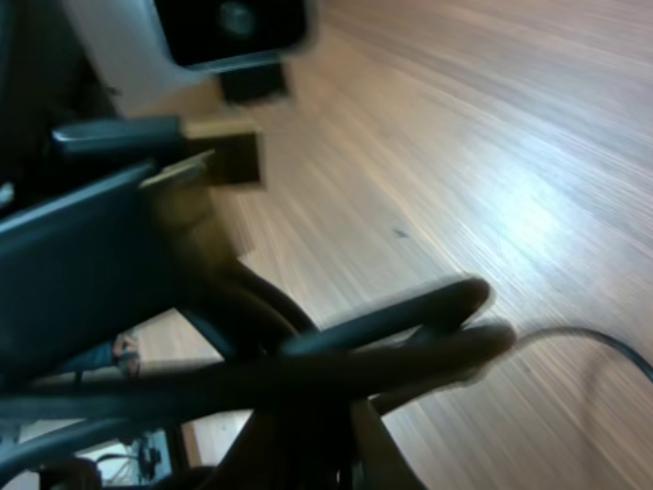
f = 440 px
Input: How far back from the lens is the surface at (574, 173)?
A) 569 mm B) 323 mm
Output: B
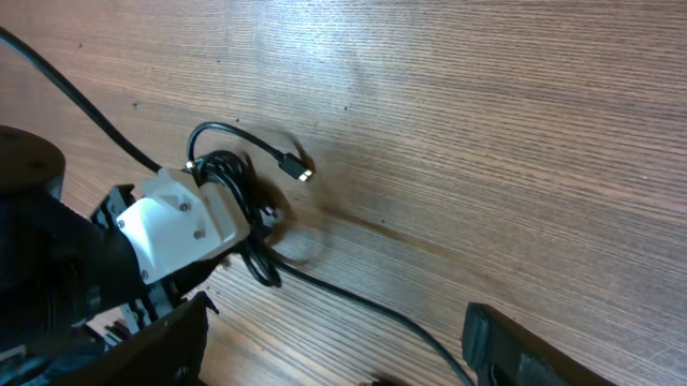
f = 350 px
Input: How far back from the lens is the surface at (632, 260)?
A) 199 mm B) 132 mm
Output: A
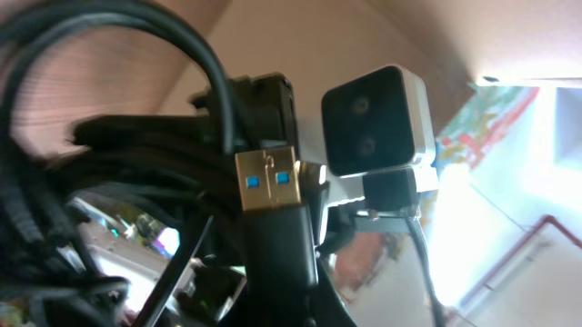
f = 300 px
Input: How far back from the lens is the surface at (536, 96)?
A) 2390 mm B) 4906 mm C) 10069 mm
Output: A
